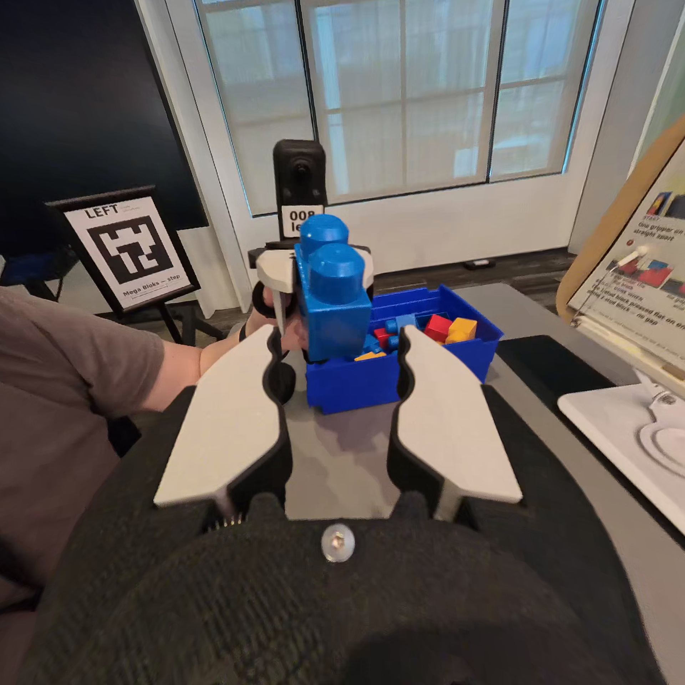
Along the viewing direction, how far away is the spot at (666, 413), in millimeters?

369mm.

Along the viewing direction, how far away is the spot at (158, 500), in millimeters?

60mm.

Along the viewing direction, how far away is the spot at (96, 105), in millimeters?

1084mm.

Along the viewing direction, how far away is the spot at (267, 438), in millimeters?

74mm.

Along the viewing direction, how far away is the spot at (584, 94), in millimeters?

2383mm.

